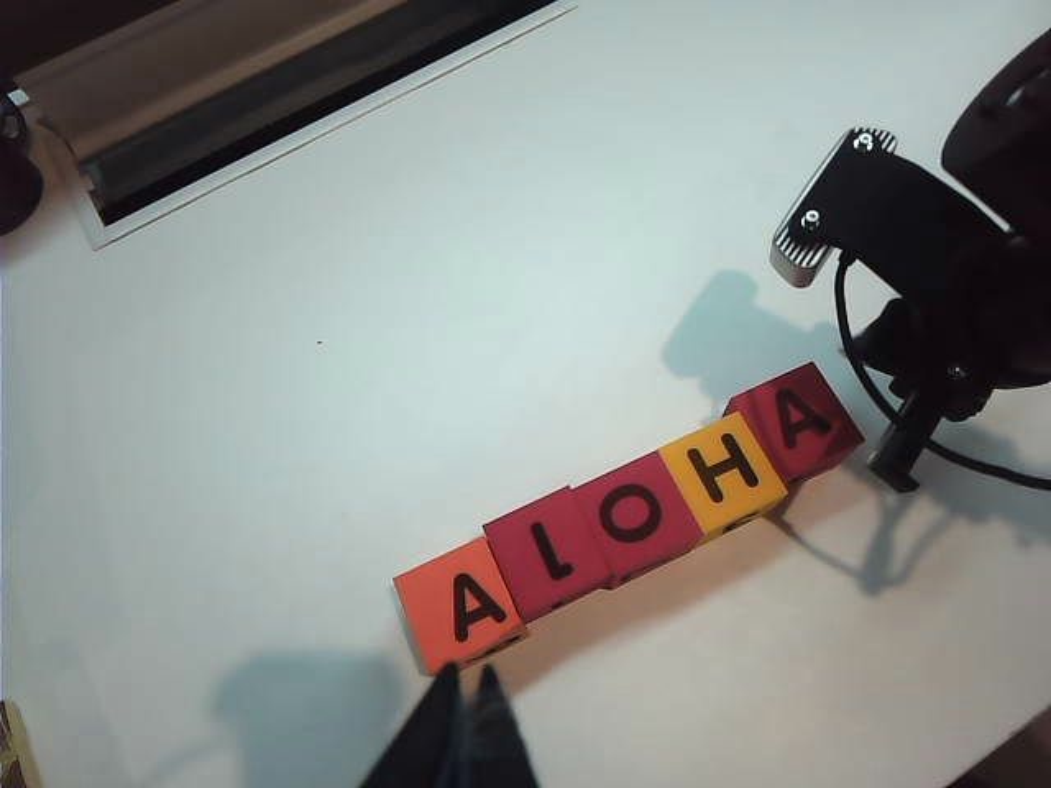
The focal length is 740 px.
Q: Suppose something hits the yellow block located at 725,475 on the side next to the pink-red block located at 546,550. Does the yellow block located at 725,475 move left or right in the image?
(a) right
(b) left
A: (a)
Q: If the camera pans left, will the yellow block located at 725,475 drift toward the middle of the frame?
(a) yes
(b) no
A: (b)
